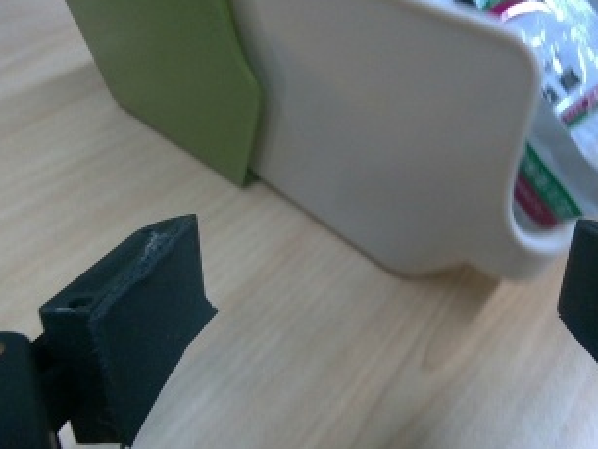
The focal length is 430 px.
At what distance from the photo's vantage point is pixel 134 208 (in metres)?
0.217

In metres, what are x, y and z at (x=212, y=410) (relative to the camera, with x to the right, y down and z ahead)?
(-0.030, 0.065, 0.151)

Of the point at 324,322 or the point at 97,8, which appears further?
the point at 97,8

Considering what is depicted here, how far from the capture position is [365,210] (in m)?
0.162

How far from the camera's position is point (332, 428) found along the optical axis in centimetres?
14.3

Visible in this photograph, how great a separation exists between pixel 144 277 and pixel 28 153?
0.727 ft

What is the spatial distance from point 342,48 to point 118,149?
174 millimetres

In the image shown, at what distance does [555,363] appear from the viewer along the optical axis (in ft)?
0.483

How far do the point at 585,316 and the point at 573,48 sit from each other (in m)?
0.121

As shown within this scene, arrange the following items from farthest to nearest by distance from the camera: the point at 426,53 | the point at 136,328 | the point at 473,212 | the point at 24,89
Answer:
the point at 24,89 > the point at 473,212 > the point at 426,53 > the point at 136,328

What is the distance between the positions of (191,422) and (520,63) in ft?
0.478

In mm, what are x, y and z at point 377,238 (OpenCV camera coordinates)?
(32, 6, 169)

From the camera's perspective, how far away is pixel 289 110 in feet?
0.513

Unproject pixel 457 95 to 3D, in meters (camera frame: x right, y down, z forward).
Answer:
(0.038, -0.031, 0.097)

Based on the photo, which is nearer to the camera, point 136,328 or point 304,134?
point 136,328

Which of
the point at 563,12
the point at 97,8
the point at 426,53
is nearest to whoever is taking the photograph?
the point at 426,53

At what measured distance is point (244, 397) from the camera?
6.02 inches

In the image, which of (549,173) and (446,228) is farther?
(446,228)

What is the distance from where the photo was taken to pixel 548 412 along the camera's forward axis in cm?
13.7

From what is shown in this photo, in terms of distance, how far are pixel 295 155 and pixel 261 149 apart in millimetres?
24

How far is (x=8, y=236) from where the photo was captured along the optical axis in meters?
0.213

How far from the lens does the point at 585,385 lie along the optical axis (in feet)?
0.462

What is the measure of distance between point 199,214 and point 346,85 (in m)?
0.112
